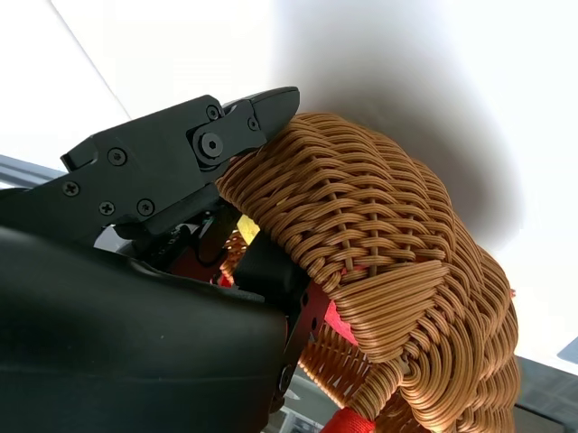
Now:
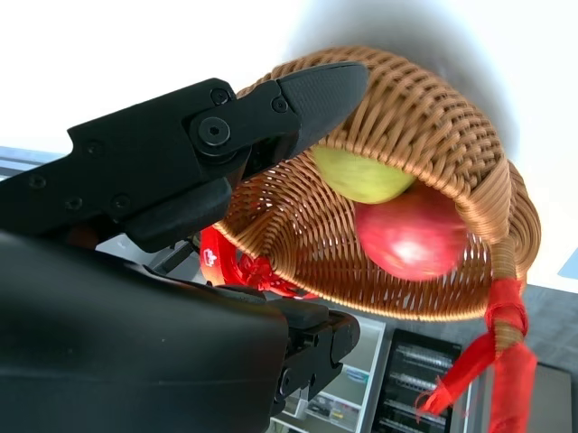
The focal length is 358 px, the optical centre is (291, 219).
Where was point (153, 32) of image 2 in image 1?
[171, 81]
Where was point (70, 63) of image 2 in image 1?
[88, 96]
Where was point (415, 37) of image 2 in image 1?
[432, 121]
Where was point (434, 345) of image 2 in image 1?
hidden
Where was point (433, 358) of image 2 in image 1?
hidden
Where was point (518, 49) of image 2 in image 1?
[535, 145]
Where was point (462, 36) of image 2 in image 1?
[479, 126]
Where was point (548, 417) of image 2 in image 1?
out of view
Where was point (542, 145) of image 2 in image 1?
[553, 233]
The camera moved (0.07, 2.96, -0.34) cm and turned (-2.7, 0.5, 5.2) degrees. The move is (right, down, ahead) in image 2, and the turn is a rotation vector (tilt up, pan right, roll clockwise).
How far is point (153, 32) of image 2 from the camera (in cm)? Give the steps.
Same point in image 1: (171, 81)
Lens distortion: small
With the camera's turn undone = (171, 81) rotated by (2.7, -0.5, -5.2) degrees = (152, 73)
Disparity in y = 73 − 32 = 41 px
Pixels from centre = 73 − 219 = -146 px
Depth = (focal length × move down − pixels from centre × move ahead) / disparity = (358 × 2.96 − (-146) × (-0.34)) / 41 = (1059.68 − 49.64) / 41 = 1010.04 / 41 = 24.6 cm
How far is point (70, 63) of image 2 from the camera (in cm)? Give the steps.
Same point in image 1: (88, 96)
Lens distortion: small
With the camera's turn undone = (88, 96) rotated by (2.7, -0.5, -5.2) degrees = (69, 96)
Disparity in y = 96 − 63 = 33 px
Pixels from centre = 96 − 219 = -123 px
Depth = (focal length × move down − pixels from centre × move ahead) / disparity = (358 × 2.96 − (-123) × (-0.34)) / 33 = (1059.68 − 41.82) / 33 = 1017.86 / 33 = 30.8 cm
